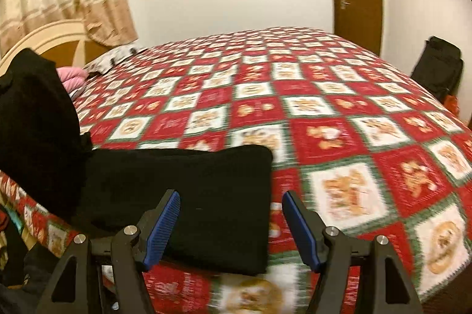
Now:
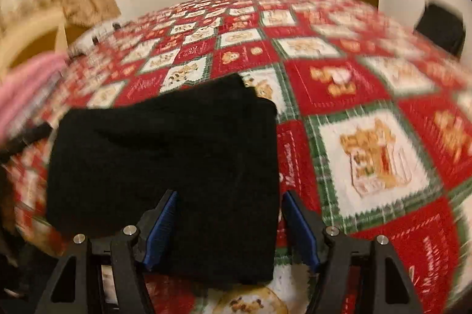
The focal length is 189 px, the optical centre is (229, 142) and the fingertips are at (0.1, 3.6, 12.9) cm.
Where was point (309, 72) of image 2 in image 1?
[307, 130]
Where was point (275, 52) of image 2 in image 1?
[282, 110]
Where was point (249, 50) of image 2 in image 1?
[261, 105]
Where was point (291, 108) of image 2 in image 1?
[290, 158]
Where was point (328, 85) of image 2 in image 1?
[320, 141]
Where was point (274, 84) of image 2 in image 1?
[279, 139]
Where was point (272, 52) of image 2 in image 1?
[279, 109]
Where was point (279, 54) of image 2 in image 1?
[285, 112]
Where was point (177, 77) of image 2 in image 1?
[200, 122]
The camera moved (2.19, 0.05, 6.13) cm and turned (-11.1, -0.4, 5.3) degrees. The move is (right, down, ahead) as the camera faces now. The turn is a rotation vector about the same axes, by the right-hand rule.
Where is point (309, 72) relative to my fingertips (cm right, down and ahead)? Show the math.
Same point in image 1: (307, 130)
Lens distortion: too large to triangulate
Depth by eye ≈ 17.7 cm
Right of the camera ≈ 8.5 cm
Down from the camera ≈ -7.5 cm
From the fingertips = (right, down, depth) − fingertips = (8.5, -7.5, 17.7) − (0.1, 3.6, 12.9) = (8.4, -11.1, 4.8) cm
Between the fingers? no
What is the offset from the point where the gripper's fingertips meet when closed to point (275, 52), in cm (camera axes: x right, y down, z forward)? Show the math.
Same point in image 1: (282, 110)
Lens distortion: too large to triangulate
Depth by eye ≈ 23.0 cm
Right of the camera ≈ 6.2 cm
Down from the camera ≈ -12.4 cm
From the fingertips = (right, down, depth) − fingertips = (6.2, -12.4, 23.0) − (0.1, 3.6, 12.9) = (6.1, -16.0, 10.1) cm
Between the fingers? no
